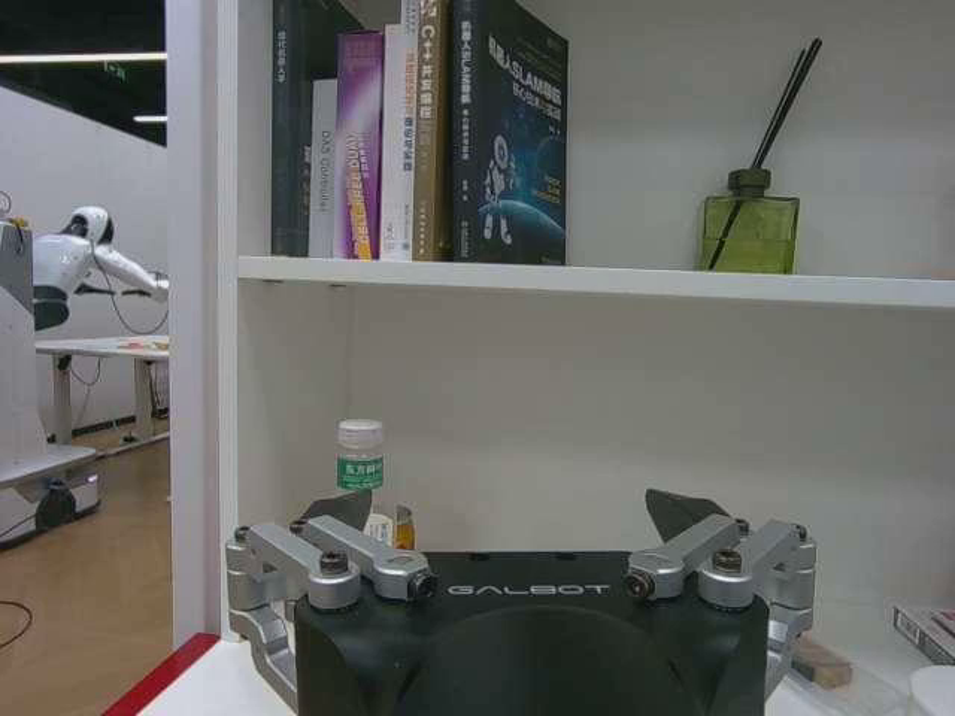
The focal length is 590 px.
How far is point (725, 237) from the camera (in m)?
0.599
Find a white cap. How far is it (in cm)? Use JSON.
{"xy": [355, 433], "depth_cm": 50.8}
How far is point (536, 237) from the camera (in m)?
0.591
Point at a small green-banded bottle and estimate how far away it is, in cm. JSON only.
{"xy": [748, 224], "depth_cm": 59.3}
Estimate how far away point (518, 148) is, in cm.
55.8
